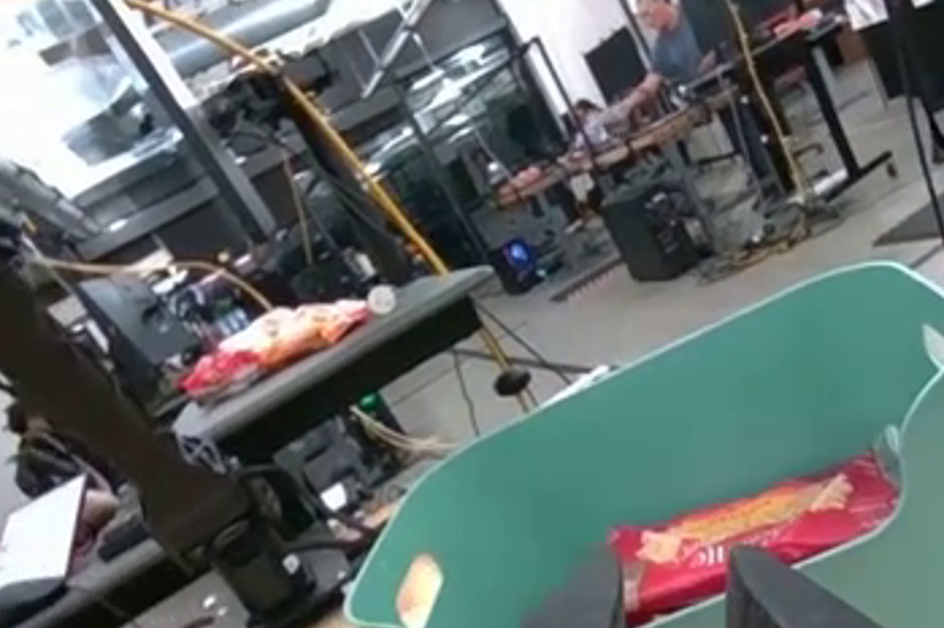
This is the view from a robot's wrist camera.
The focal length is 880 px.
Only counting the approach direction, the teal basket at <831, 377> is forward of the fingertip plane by 14 inches.
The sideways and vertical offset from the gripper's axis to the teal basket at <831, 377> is 4 inches to the right and 3 inches down.
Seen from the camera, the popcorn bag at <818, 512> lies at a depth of 17 inches.
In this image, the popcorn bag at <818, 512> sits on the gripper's right.
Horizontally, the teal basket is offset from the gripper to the right.
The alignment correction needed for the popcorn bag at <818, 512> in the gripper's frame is 4 inches to the right and 5 inches down.
